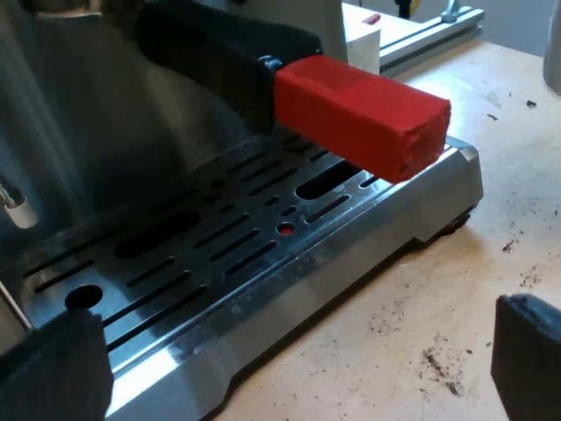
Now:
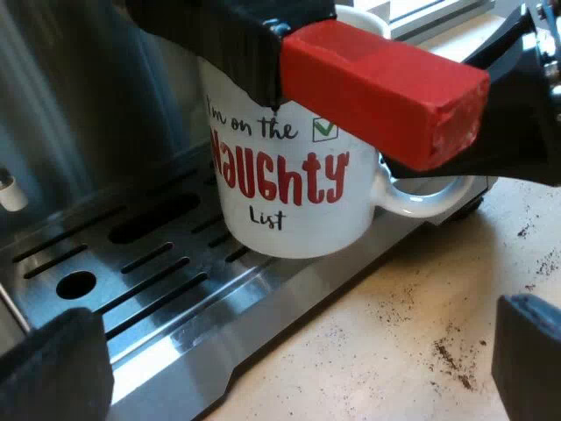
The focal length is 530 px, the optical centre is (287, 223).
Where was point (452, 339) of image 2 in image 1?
[440, 348]
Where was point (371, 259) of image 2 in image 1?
[362, 272]
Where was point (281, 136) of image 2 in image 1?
moved
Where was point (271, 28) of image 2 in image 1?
[265, 63]
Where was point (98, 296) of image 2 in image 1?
[104, 308]
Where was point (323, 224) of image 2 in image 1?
moved
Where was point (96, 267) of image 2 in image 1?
[103, 281]
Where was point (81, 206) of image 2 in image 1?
[87, 224]
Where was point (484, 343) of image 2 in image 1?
[470, 352]
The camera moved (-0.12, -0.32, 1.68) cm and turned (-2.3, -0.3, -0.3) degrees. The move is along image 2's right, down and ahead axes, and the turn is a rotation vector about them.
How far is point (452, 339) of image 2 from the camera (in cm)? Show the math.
Match in image 1: (440, 348)
Lens distortion: small
With the camera's turn undone = (440, 348) rotated by (2.3, 0.3, 0.3) degrees = (441, 327)
Parallax in y = 327 − 339 = -12 px
Pixels from centre = 327 − 223 = 104 px
Depth = (focal length × move down − pixels from centre × move ahead) / parallax = (530 × (-0.32) − 104 × 1.68) / (-12) = (-169.6 − 174.72) / (-12) = -344.32 / (-12) = 28.7 cm
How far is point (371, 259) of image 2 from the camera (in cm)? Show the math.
Match in image 1: (362, 272)
Lens distortion: small
With the camera's turn undone = (362, 272) rotated by (2.3, 0.3, 0.3) degrees = (364, 251)
Parallax in y = 251 − 259 = -8 px, too small to triangulate
Depth by eye ≈ 30.0 cm
